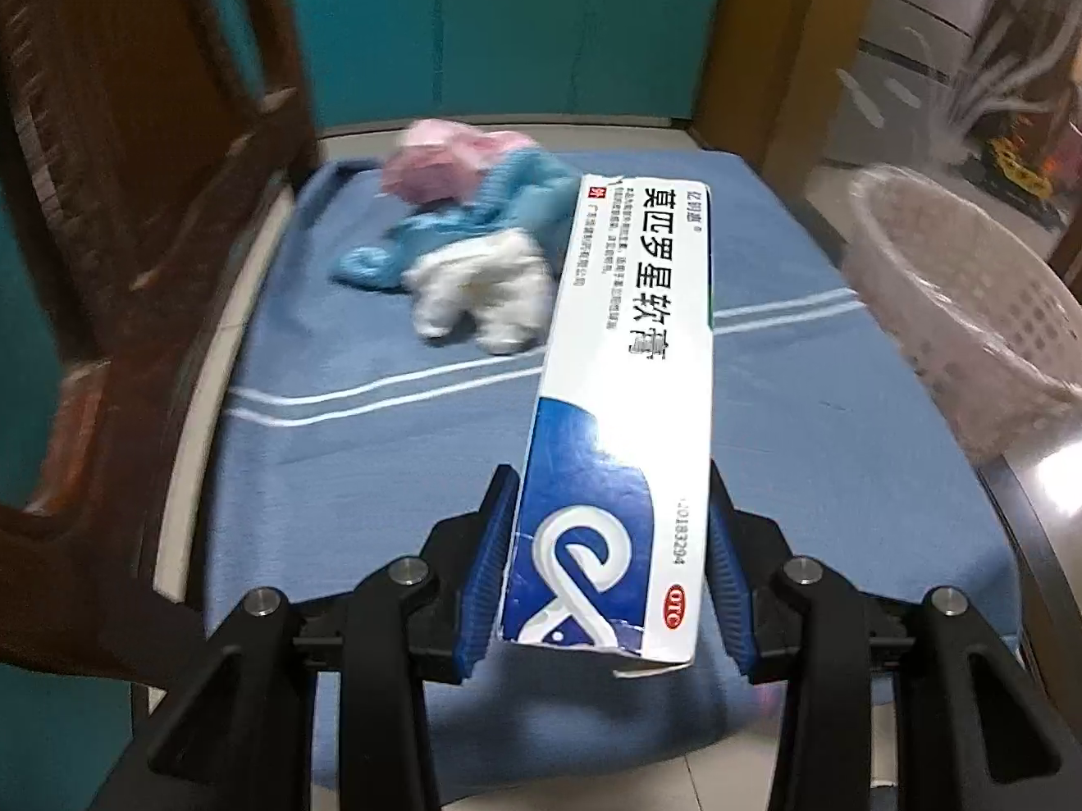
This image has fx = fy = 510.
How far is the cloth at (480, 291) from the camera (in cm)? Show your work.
Actual span ~ 5.9 cm
Opposite edges: (468, 240), (495, 353)
Span in pixels = sqrt((495 - 468)**2 + (353 - 240)**2) = 116 px
Distance from the camera = focal length * actual span / span in pixels = 510 * 5.9 / 116 = 25.9 cm
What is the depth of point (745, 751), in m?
0.441
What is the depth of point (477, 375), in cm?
24.7
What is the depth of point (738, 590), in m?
0.074
